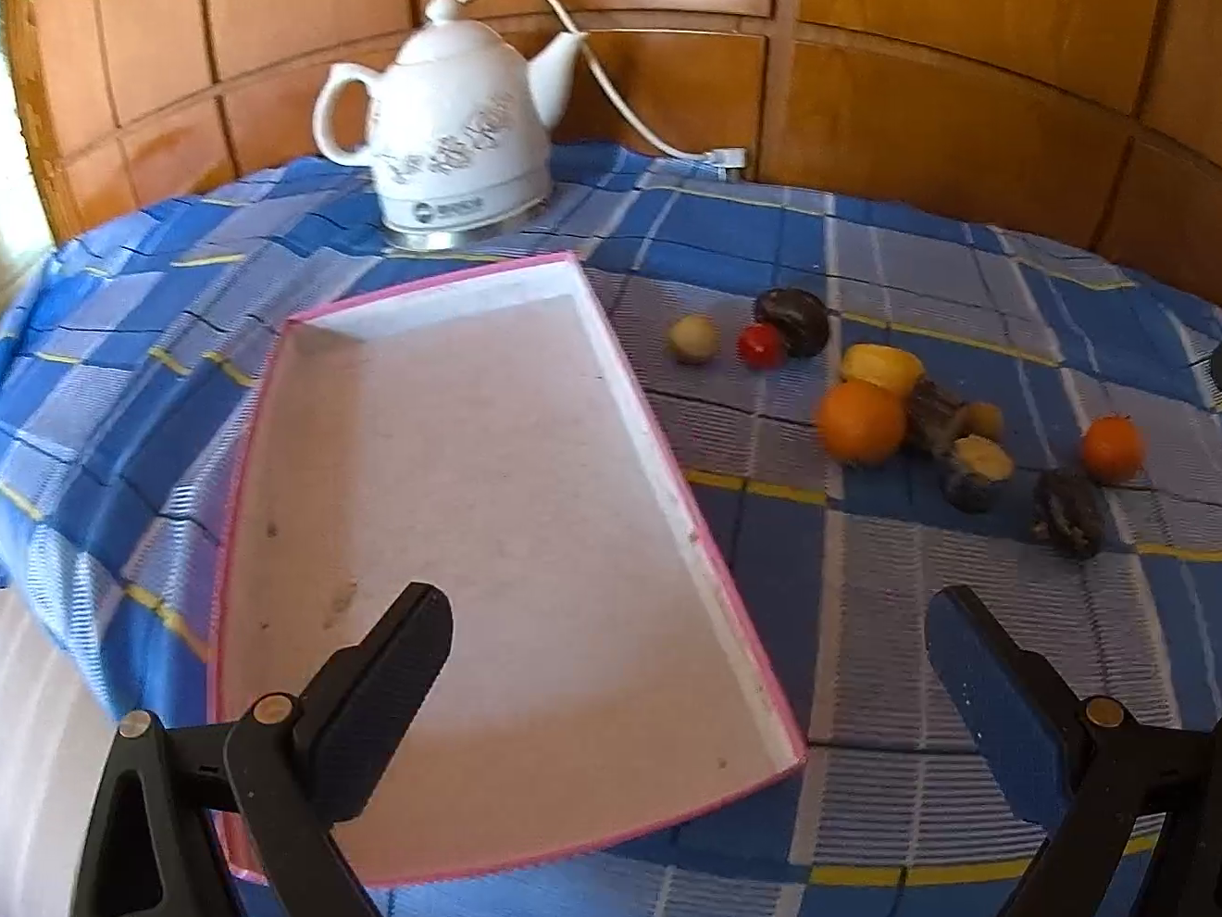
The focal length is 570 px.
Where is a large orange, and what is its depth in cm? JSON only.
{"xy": [858, 420], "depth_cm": 24.3}
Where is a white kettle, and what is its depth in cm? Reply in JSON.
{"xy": [462, 114], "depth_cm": 34.0}
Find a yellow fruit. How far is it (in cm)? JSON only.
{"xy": [894, 370], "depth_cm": 28.2}
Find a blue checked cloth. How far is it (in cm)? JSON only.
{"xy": [900, 825], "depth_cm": 14.5}
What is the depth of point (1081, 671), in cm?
18.2
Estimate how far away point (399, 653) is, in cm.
8.0
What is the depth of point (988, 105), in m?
0.43
